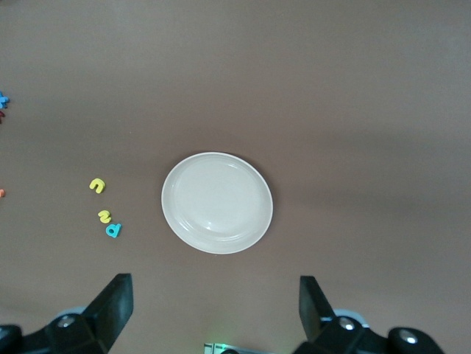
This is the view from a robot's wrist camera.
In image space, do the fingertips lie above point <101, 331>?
Yes.
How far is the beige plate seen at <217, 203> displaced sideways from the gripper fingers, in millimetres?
About 22 mm left, I think.
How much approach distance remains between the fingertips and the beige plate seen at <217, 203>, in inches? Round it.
Approximately 14 in.
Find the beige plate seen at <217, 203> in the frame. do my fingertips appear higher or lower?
In the frame, the fingertips appear lower than the beige plate seen at <217, 203>.
